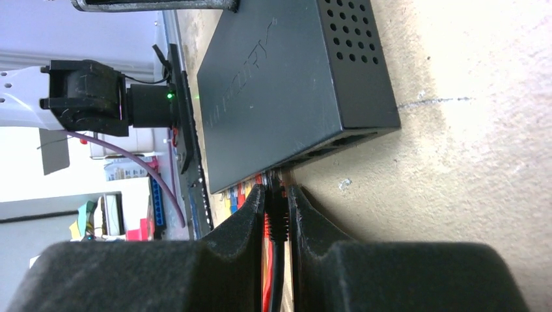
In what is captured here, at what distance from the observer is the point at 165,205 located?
66.0 cm

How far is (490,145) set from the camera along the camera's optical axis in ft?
0.229

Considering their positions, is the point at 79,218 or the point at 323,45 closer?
the point at 323,45

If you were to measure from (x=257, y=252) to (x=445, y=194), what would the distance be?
0.185 feet

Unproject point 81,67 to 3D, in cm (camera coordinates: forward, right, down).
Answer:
(34.0, -24.3, -11.2)

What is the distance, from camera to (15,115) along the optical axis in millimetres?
320

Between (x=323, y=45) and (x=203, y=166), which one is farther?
(x=203, y=166)

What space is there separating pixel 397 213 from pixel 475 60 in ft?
0.169

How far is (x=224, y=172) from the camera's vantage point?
0.182 meters

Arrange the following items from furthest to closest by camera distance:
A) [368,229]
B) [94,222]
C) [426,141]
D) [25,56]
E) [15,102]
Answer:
1. [94,222]
2. [25,56]
3. [15,102]
4. [368,229]
5. [426,141]

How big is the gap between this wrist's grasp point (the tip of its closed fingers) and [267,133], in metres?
0.045

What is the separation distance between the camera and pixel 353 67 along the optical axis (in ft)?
0.288

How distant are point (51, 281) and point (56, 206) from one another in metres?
3.189

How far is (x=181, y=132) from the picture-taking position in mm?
388

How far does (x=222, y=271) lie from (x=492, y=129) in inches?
2.79

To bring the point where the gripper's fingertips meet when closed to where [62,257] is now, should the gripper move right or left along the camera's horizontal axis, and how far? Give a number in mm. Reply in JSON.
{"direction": "left", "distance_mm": 23}

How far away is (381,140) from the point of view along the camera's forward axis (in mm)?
100

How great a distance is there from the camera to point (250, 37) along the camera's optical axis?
0.133 metres

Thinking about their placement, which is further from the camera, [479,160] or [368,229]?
[368,229]

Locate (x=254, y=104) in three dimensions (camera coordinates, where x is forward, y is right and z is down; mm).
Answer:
(134, -13, -26)

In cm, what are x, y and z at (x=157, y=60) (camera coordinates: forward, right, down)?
(60.2, -26.5, -21.3)

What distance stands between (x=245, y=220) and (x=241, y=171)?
65 mm

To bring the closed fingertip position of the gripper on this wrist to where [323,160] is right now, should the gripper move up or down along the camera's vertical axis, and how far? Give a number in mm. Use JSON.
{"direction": "up", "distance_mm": 26}

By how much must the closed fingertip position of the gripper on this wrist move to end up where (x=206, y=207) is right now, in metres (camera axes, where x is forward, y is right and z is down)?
(0.187, -0.087, 0.031)

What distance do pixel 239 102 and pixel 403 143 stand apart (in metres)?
0.091

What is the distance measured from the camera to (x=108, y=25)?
595 millimetres

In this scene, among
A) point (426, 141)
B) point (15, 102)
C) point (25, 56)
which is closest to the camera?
point (426, 141)
